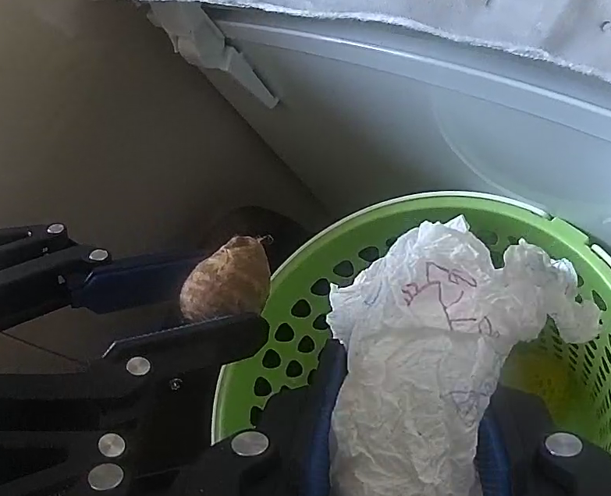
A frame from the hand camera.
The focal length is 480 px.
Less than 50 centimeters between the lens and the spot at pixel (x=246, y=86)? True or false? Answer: True
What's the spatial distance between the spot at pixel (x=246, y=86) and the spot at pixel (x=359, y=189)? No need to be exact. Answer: 16 centimeters
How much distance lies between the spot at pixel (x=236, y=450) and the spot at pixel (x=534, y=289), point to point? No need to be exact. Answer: 8 centimeters
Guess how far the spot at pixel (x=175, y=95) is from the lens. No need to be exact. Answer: 46 centimeters
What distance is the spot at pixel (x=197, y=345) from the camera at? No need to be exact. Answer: 14 centimeters
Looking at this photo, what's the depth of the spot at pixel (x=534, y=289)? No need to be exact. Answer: 11 centimeters
